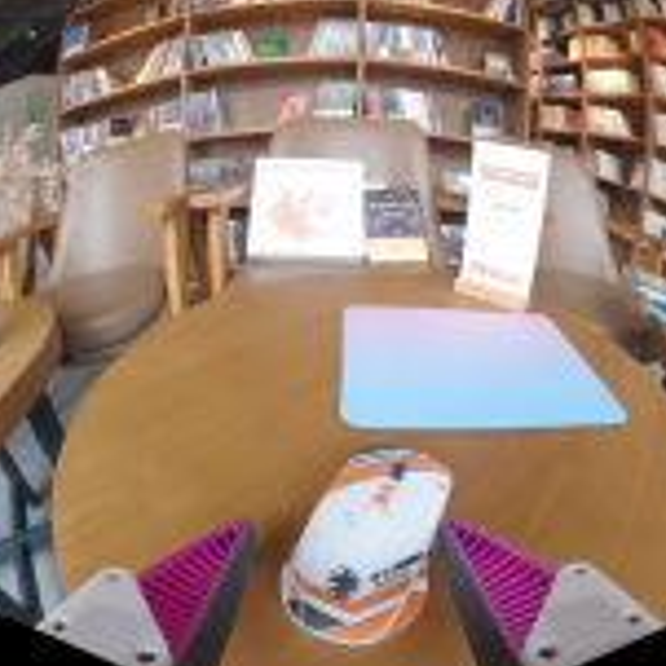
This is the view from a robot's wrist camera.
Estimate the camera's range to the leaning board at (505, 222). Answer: 445 millimeters
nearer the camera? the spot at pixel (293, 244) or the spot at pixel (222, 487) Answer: The spot at pixel (222, 487)
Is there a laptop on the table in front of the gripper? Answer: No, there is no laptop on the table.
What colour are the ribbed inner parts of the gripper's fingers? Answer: They are bright magenta.
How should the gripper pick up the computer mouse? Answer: Close the jaws gently on both sides of the mouse and lift it straight up.
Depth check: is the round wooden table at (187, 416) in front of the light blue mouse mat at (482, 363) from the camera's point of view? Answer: Yes
